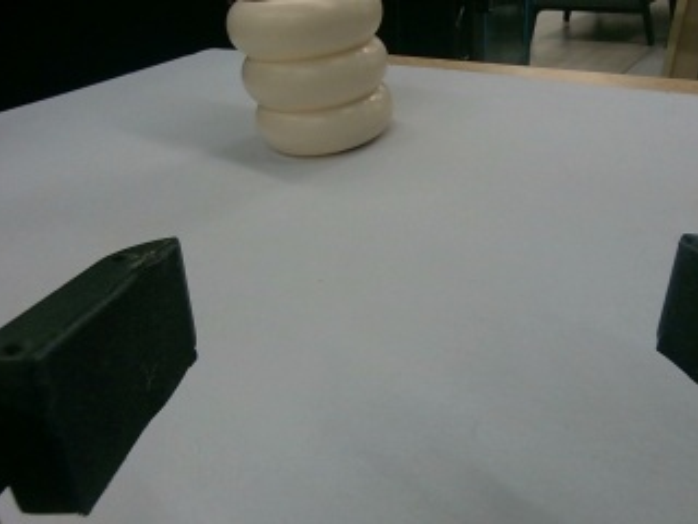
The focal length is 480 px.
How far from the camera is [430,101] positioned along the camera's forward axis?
40.0cm

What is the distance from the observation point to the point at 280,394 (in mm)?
175

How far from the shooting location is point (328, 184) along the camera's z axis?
30.3 cm

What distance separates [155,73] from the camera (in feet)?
2.07

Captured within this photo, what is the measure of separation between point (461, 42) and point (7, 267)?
1.58 m

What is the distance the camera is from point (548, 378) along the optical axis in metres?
0.16

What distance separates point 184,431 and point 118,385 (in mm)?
107

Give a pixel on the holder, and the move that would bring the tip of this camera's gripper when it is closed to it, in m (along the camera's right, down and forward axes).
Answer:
[313,75], offset (-0.041, -0.124, 0.190)

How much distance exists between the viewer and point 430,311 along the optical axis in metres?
0.20

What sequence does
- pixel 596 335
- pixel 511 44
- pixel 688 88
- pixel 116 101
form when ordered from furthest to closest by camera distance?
1. pixel 511 44
2. pixel 116 101
3. pixel 688 88
4. pixel 596 335

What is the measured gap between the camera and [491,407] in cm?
15.4

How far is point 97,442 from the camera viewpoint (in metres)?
0.07

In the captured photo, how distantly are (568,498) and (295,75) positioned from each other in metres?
0.27

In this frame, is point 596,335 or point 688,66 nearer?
point 596,335

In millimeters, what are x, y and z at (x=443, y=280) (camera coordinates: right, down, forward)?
(43, 8, 210)

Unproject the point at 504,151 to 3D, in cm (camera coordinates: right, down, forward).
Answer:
(10.3, -7.2, 30.3)

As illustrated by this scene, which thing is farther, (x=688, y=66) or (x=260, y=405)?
(x=688, y=66)

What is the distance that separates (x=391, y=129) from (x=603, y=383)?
0.850 ft
